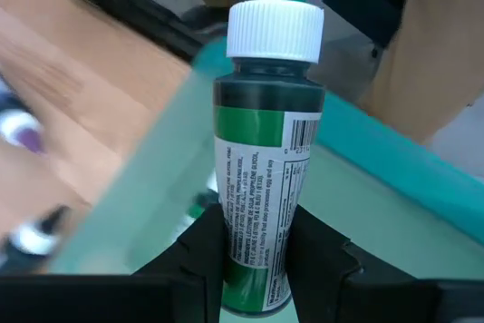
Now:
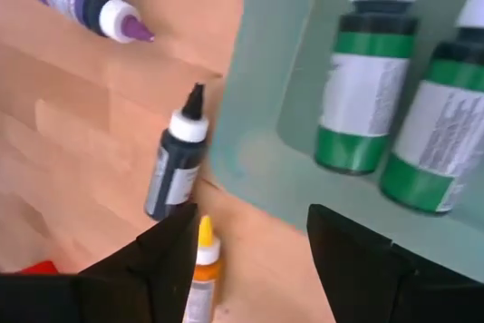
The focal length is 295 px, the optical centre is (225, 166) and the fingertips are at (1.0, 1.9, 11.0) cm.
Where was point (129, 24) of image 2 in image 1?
[26, 136]
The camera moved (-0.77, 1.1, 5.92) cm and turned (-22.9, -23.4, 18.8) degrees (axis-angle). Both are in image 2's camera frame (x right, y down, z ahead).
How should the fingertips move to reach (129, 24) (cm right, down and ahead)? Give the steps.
Same point in image 1: (26, 136)
Lens distortion: small
With the camera's turn undone = (26, 136) rotated by (22.9, 23.4, -18.8) degrees = (143, 67)
Disparity in y = 67 - 24 = 43 px
Pixels from centre = 67 - 166 = -99 px
Depth = (focal length * move down - pixels from centre * move ahead) / disparity = (295 * 1.1 - (-99) * 5.92) / 43 = (324.5 - (-586.08)) / 43 = 910.58 / 43 = 21.2 cm
Right of the camera = (x - centre x) * depth / focal length = (129 - 225) * 21.2 / 295 = -6.9 cm
Down from the camera = (y - centre y) * depth / focal length = (24 - 166) * 21.2 / 295 = -10.2 cm
From the fingertips = (right, down, depth) - fingertips = (-6.9, -10.2, 21.2) - (1.0, 1.9, 11.0) = (-7.9, -12.1, 10.2) cm
Between the fingers? no
